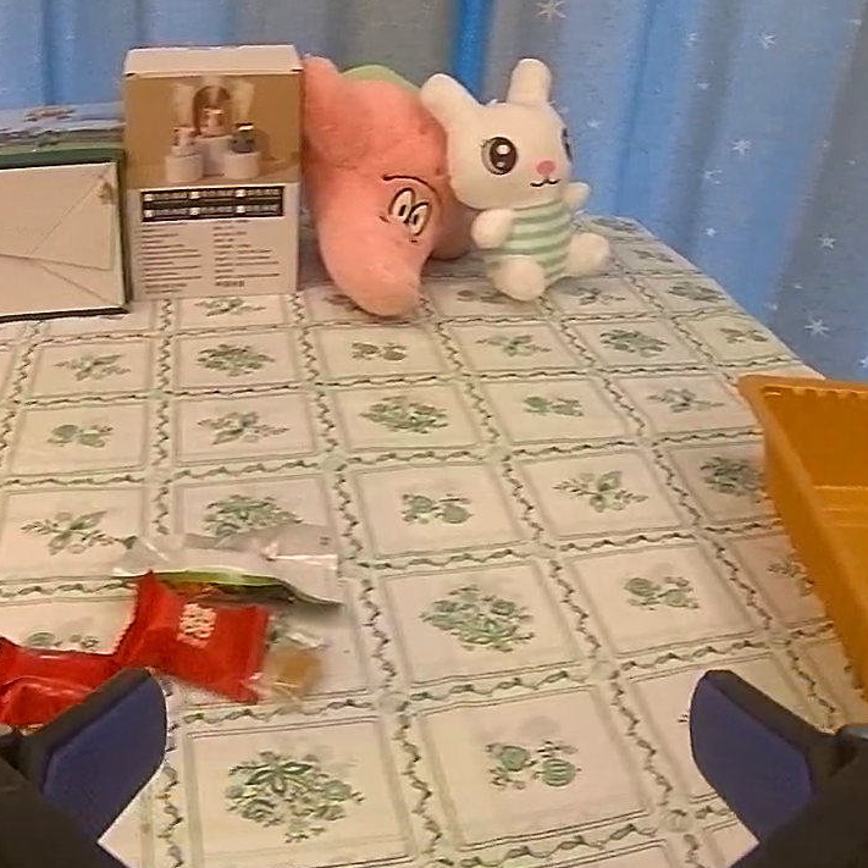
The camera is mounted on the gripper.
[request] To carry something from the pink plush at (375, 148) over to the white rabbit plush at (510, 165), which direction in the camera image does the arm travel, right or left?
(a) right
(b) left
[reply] a
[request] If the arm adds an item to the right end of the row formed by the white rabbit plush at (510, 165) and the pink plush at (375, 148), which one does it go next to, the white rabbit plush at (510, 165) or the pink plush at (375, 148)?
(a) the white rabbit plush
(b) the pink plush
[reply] a
